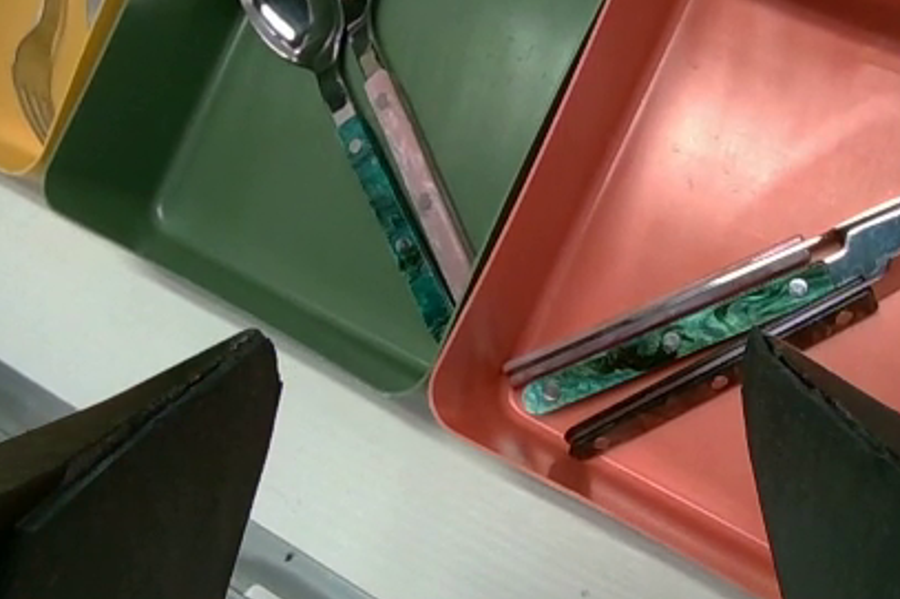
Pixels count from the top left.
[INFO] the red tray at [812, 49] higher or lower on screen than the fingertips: higher
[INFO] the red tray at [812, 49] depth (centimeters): 31.0
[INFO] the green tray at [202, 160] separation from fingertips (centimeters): 28.0
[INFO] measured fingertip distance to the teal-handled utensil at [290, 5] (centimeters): 25.6
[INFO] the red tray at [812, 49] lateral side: right
